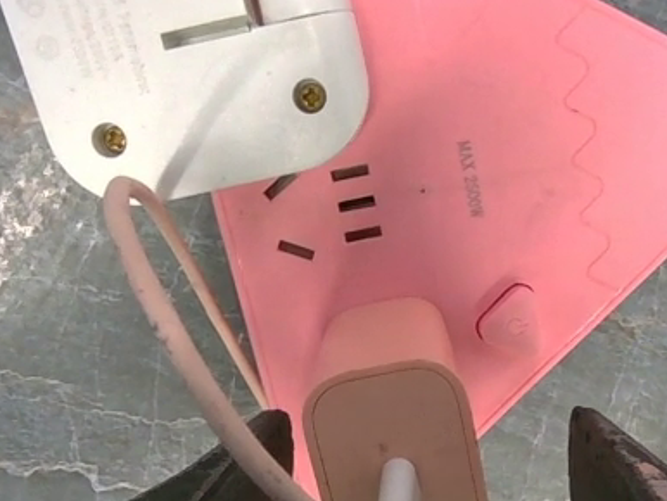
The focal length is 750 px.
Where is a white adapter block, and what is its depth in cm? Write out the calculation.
Pixel: (184, 28)
Opposite edges: (19, 59), (363, 59)
Size in the image = 363 - 19 = 344 px
True size ≈ 5.8 cm
Depth = focal length × true size / size in the image = 750 × 5.8 / 344 = 12.6 cm
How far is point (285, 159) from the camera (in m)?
0.133
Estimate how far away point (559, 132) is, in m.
0.150
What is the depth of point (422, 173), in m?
0.150
